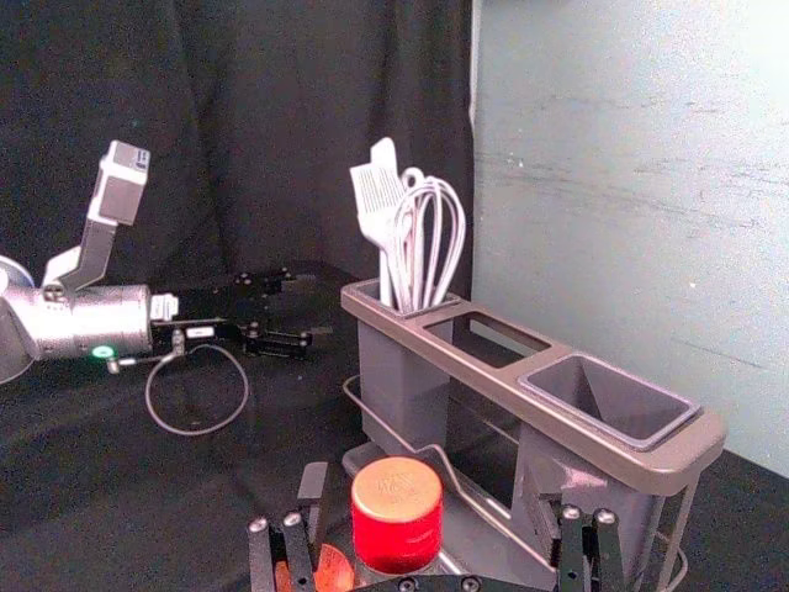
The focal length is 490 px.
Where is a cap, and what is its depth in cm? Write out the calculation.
Location: (395, 511)
Opposite edges: (351, 515), (441, 515)
Span in pixels = 441 - 351 = 90 px
True span ~ 2.8 cm
Distance = focal length * true span / span in pixels = 490 * 2.8 / 90 = 15.2 cm
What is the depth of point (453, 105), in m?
0.903
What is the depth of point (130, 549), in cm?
33.3
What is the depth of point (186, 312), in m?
0.412
